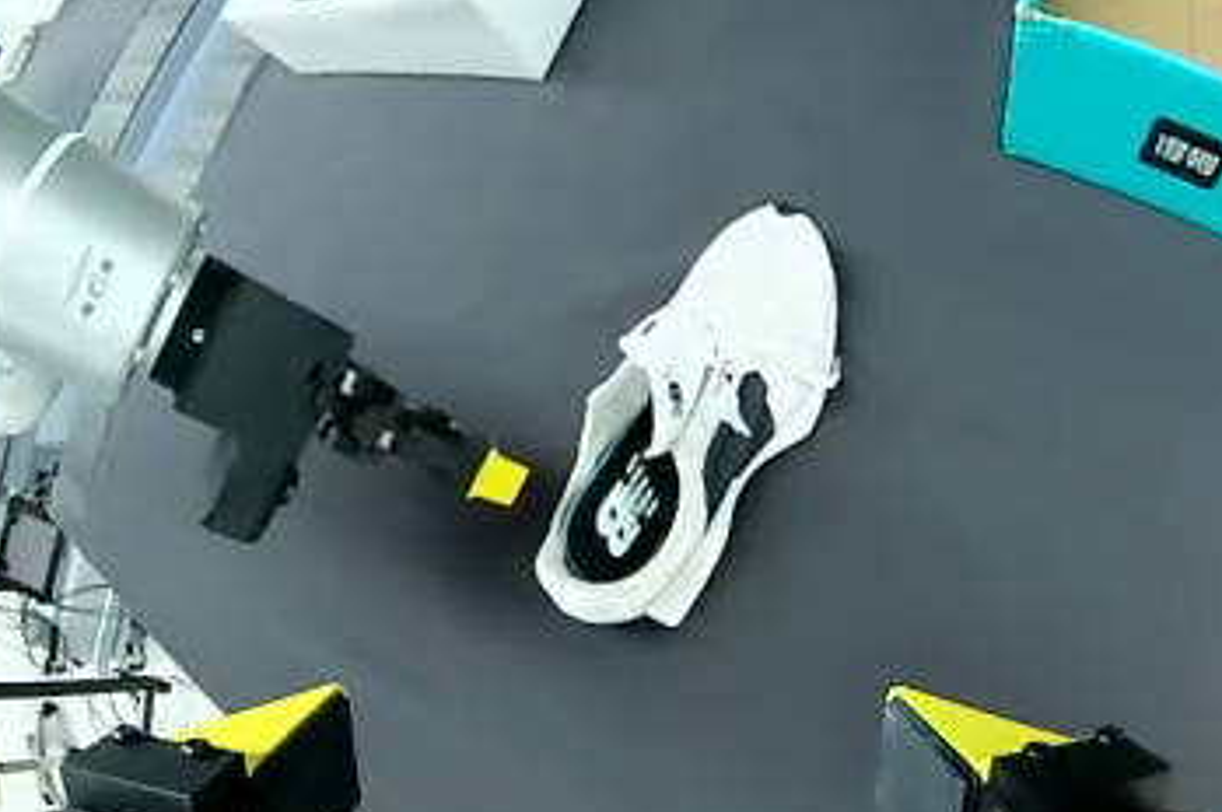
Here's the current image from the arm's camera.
Tell me how wide the shoe at pixel 726,376 is. A rough figure will do.
11 centimeters.
Longest visible extent of the shoe at pixel 726,376? A rough figure will do.
28 centimeters.
